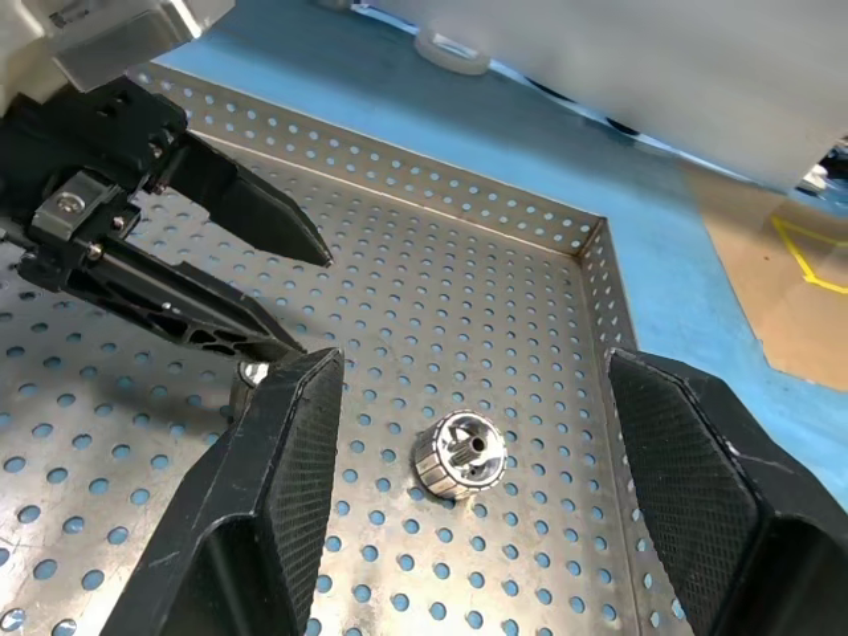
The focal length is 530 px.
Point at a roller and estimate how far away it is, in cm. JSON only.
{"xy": [457, 457], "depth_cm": 22.3}
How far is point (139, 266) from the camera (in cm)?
16.3
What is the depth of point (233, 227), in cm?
22.9
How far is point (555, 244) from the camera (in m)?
0.400
